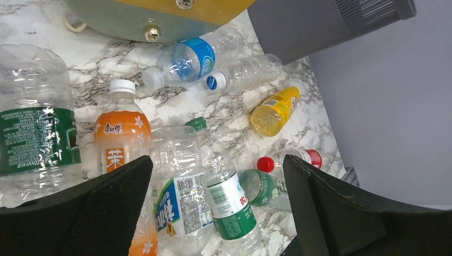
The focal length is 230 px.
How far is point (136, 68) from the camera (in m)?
0.349
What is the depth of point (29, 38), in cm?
26.5
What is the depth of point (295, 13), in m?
0.513
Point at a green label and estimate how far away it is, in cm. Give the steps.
Position in the image: (38, 129)
Edge pixels: (32, 108), (40, 168)
Size in pixels = √((40 − 32)² + (168 − 108)²) = 61 px
Physical size ≈ 5.4 cm
Distance = focal length × physical size ÷ size in pixels = 230 × 5.4 ÷ 61 = 20.4 cm
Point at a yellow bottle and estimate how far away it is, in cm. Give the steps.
Position in the image: (270, 116)
Edge pixels: (267, 99), (287, 120)
Size in pixels = √((287 − 267)² + (120 − 99)²) = 29 px
Physical size ≈ 6.0 cm
Distance = focal length × physical size ÷ size in pixels = 230 × 6.0 ÷ 29 = 47.6 cm
